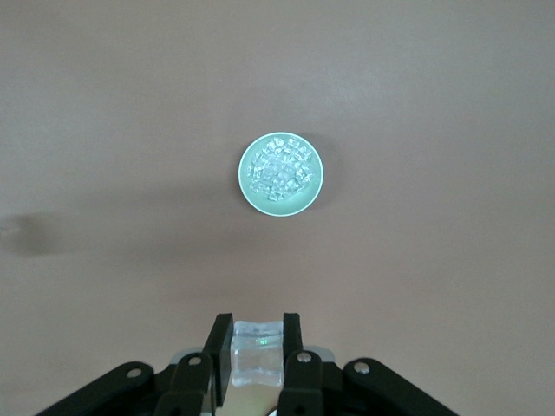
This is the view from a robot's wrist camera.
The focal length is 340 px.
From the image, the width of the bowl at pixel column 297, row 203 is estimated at 14 centimetres.
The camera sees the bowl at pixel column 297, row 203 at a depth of 56 centimetres.
